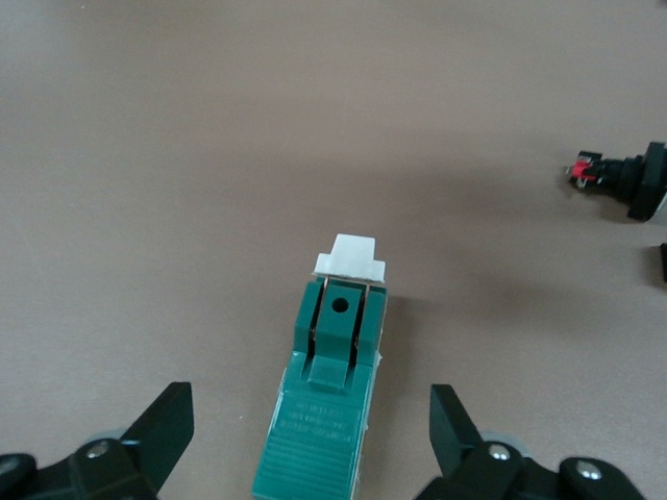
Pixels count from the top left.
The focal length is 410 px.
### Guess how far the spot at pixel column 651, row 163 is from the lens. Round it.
28 centimeters

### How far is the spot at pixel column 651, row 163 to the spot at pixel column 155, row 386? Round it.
36 centimeters

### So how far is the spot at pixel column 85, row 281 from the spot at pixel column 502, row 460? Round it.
28 centimeters

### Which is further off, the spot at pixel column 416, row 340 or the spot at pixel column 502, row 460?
the spot at pixel column 416, row 340

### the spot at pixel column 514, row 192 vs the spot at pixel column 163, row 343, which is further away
the spot at pixel column 514, row 192

